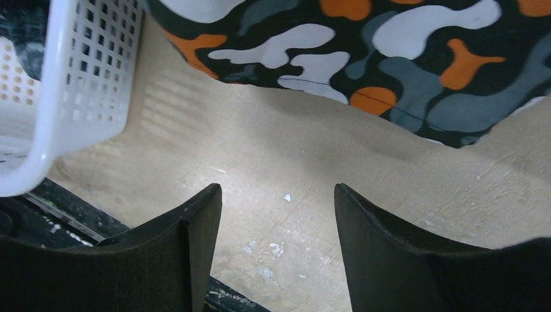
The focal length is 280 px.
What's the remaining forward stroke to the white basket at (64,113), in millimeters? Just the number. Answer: 45
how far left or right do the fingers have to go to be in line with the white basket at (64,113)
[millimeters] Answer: 129 to the left
